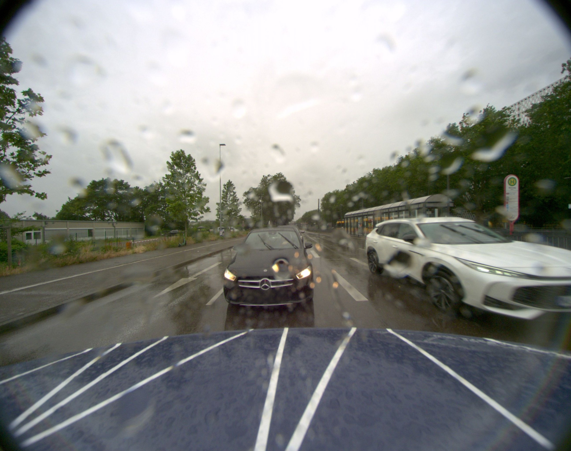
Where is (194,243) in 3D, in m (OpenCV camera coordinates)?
(-8.47, 1.44, 18.51)

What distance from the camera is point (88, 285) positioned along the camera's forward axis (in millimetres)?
5794

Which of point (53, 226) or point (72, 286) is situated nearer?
point (72, 286)

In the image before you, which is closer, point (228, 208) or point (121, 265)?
point (121, 265)

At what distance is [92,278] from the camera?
6559mm

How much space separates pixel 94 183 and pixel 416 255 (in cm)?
7794

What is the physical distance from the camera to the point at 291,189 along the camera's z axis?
65128mm

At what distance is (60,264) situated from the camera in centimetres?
771

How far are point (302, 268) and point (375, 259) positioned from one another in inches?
114

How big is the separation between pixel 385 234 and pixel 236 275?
4195mm

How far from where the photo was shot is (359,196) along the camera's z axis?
6148 cm

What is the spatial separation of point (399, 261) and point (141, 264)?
391 inches

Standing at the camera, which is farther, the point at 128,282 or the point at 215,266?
the point at 215,266

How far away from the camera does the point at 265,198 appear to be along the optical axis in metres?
57.0

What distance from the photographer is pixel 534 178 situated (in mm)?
26972

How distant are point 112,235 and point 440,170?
218ft

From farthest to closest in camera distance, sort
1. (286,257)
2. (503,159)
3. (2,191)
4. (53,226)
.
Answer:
1. (53,226)
2. (503,159)
3. (2,191)
4. (286,257)

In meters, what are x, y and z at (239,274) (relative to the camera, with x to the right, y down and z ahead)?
(-0.85, 0.85, 3.64)

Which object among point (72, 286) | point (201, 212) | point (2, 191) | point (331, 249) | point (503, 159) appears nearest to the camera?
point (72, 286)

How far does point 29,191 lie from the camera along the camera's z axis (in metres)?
7.63

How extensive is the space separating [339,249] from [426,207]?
226 inches

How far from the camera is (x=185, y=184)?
59.2 feet

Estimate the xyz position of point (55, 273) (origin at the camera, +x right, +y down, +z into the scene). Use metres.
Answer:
(-8.20, 1.62, 7.11)
